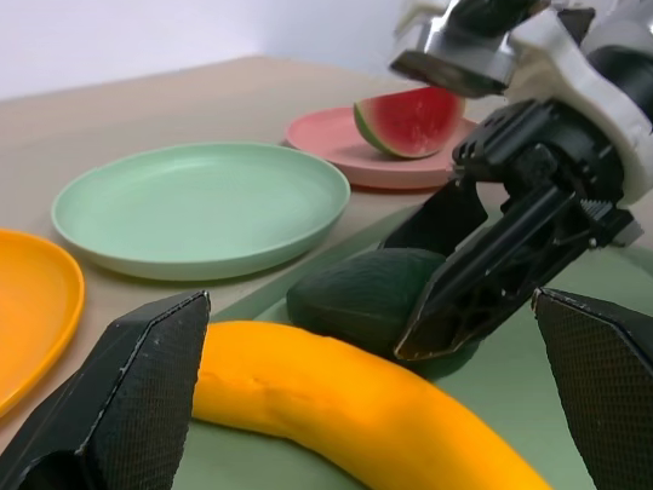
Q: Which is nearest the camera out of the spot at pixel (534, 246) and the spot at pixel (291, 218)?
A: The spot at pixel (534, 246)
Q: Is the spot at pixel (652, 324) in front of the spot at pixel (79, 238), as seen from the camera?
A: Yep
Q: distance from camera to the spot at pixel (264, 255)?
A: 270 millimetres
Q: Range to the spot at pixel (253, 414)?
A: 168 millimetres
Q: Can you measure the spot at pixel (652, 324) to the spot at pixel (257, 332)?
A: 133 millimetres
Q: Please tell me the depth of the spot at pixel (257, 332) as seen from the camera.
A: 180 millimetres
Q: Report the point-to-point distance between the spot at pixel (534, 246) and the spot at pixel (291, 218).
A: 200 millimetres
